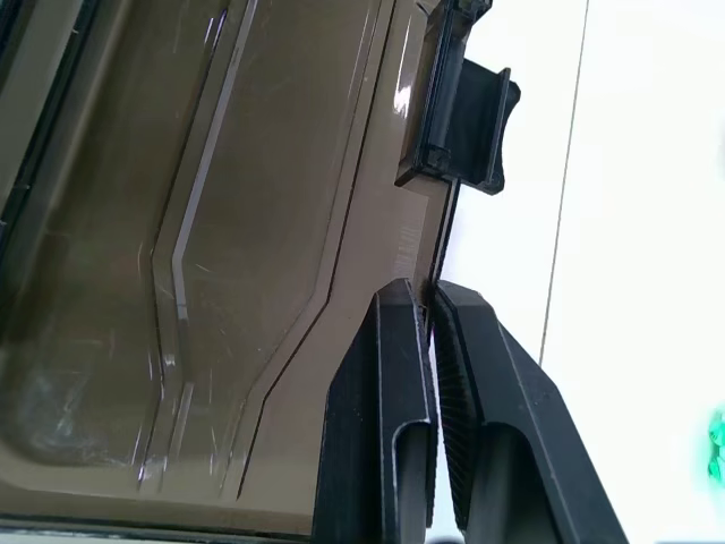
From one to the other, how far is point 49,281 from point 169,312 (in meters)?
0.026

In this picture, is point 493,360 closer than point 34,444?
Yes

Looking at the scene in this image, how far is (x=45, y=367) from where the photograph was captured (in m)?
0.097

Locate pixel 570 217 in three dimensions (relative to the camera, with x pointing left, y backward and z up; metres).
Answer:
(-0.111, -0.230, 0.028)

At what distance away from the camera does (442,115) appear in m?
0.095

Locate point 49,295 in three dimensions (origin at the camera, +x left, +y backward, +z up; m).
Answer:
(0.069, -0.099, -0.005)

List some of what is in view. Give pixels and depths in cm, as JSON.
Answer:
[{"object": "lid", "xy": [204, 228], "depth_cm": 11.4}]

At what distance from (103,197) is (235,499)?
8.0cm

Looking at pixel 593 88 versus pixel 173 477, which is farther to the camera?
pixel 593 88

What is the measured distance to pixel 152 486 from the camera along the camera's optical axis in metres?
0.103

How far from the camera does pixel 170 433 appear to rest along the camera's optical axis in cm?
10.6

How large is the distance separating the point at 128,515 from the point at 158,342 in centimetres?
3.9

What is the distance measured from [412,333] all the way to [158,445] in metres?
0.073

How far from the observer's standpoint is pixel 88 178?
105 mm

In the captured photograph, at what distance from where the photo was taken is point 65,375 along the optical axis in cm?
9.9

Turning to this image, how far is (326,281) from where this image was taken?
0.126 m

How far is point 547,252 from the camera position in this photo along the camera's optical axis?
0.707 feet

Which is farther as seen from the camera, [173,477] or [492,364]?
[173,477]
